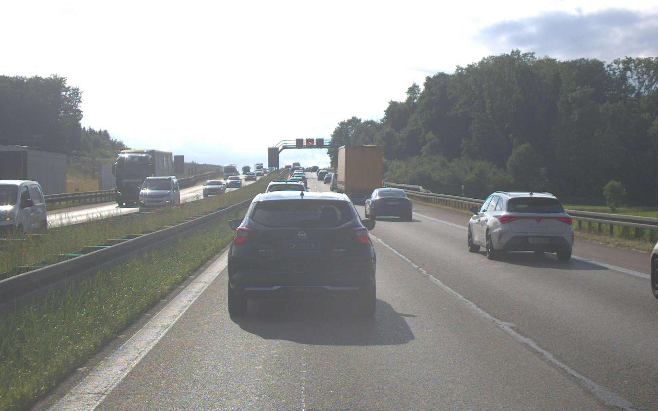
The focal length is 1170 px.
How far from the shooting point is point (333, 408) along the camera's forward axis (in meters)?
8.16

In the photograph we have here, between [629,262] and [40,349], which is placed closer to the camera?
[40,349]

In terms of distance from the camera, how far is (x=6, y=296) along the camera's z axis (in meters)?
9.41

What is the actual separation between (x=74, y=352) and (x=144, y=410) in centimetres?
184

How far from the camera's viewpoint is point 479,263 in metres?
23.7

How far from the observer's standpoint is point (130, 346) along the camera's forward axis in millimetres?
11312

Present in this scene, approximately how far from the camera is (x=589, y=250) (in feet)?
95.1

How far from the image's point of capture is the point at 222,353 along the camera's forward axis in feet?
35.4

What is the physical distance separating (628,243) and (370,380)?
23.2 meters

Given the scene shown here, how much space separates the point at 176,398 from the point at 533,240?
16.3 metres

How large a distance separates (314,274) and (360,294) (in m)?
0.69

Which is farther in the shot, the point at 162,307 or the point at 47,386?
the point at 162,307

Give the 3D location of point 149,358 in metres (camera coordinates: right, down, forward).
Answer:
(-1.58, 1.39, 10.45)

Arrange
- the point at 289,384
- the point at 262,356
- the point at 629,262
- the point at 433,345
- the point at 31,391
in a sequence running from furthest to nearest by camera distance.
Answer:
1. the point at 629,262
2. the point at 433,345
3. the point at 262,356
4. the point at 289,384
5. the point at 31,391

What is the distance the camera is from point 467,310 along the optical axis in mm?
14660

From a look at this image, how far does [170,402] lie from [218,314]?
5741 mm

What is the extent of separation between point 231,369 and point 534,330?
4124 millimetres

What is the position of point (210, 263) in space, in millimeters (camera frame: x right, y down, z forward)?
(-2226, 1183, 22495)

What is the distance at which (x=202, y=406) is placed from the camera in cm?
814

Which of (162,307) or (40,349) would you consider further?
(162,307)

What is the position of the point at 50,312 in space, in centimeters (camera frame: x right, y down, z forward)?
(-250, 100, 1061)

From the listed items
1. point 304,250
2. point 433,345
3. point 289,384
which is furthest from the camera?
point 304,250

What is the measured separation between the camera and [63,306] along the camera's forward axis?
36.7 ft
